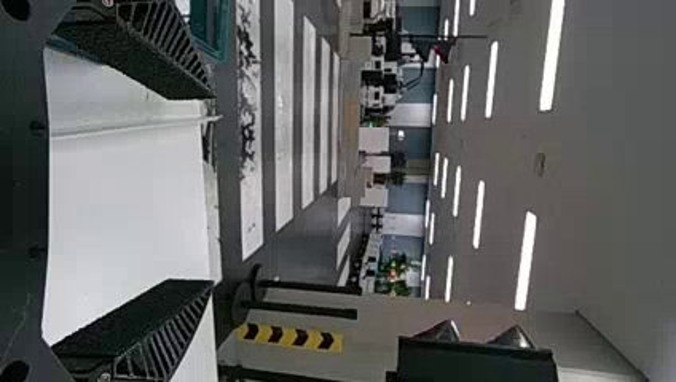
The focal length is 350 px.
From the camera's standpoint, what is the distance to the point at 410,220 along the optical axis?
11973mm

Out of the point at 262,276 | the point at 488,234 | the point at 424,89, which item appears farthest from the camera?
the point at 424,89

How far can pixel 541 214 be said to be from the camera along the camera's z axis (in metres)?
3.73

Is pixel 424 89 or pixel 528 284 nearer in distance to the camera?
pixel 528 284

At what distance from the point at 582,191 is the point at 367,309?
210.2 cm

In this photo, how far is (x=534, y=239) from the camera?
3879mm

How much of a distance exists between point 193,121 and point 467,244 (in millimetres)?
7201

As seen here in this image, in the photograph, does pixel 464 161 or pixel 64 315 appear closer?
pixel 64 315

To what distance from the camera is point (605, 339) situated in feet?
8.27

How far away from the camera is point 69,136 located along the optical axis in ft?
1.14

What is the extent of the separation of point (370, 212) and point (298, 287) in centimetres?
949.5

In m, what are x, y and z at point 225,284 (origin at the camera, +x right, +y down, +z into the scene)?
(-0.779, 0.658, 2.386)

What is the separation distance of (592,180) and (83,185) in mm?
3388

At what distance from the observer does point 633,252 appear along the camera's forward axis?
2302 millimetres

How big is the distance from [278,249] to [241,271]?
0.82 metres

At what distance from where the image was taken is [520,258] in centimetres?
420.1

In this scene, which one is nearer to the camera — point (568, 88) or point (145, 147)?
point (145, 147)

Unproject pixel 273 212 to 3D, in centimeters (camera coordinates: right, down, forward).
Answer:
(-60.5, 21.7, 323.6)

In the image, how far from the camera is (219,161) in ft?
7.21

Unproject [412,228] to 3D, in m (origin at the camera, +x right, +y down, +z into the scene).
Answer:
(2.554, 1.354, 11.965)

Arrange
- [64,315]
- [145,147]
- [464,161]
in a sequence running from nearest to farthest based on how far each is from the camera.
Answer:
[64,315], [145,147], [464,161]

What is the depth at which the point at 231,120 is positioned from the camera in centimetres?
234.1

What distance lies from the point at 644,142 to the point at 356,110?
576.2cm
